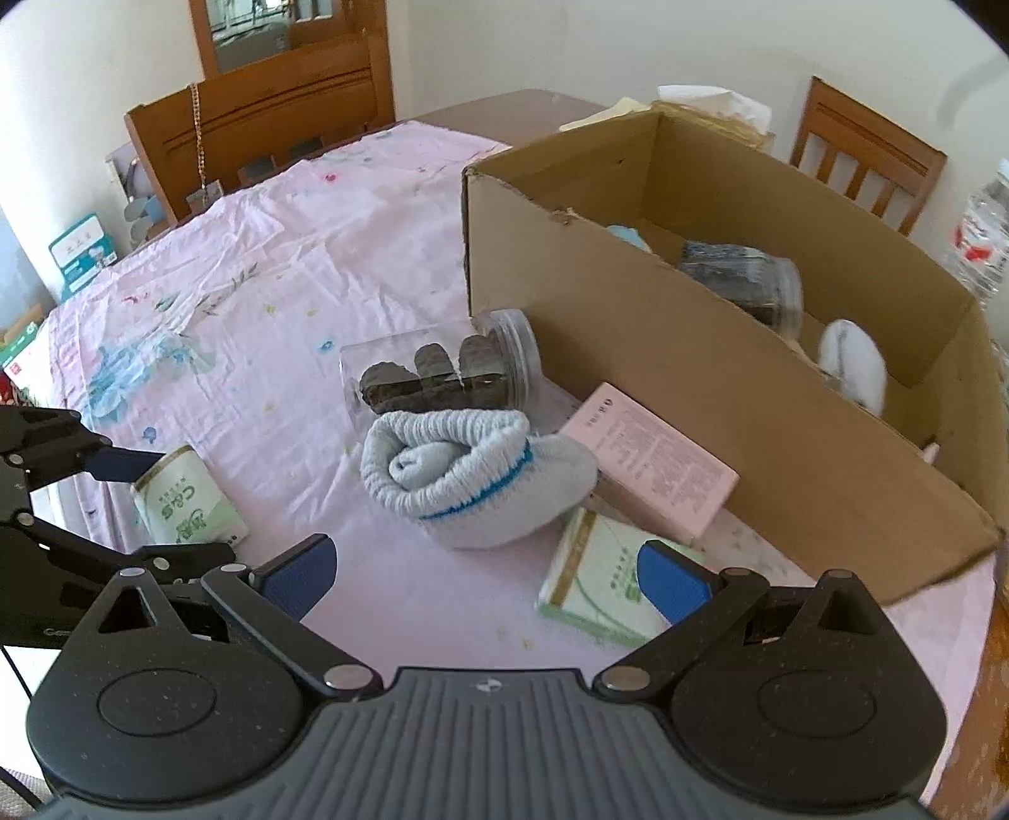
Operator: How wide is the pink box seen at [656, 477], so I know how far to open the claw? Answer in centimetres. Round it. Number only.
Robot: 4
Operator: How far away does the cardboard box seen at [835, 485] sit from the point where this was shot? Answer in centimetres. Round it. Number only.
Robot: 15
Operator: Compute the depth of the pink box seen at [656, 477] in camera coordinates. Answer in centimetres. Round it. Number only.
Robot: 19
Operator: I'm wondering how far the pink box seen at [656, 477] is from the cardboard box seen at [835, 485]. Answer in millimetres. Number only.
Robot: 80
